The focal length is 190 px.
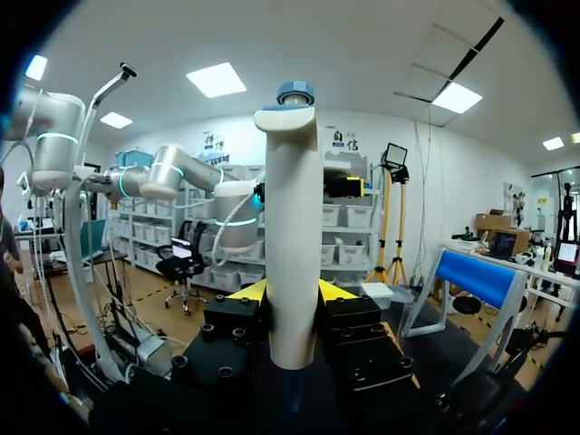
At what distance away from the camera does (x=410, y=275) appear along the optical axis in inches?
90.18

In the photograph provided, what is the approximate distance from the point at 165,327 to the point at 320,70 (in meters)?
3.01

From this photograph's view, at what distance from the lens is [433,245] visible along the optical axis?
2269 millimetres

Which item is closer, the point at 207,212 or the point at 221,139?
the point at 207,212

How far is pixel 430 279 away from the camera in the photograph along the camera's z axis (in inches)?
15.48

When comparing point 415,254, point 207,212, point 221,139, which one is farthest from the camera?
point 221,139

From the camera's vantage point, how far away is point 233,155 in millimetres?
2676

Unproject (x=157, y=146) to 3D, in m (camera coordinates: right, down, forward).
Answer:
(-2.688, -1.281, 2.905)

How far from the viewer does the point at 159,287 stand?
1935 mm

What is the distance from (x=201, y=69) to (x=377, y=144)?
2.49m

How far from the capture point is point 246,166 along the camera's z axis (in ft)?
7.00

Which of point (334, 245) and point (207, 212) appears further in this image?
point (207, 212)

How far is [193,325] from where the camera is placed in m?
1.36

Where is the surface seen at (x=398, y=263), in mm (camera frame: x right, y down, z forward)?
(1204, 598, 1915)

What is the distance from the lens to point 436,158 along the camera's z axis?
2.30 meters

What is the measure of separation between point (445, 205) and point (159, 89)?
4477 mm

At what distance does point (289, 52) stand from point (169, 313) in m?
2.88

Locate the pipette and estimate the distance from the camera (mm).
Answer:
[294,227], 76 mm
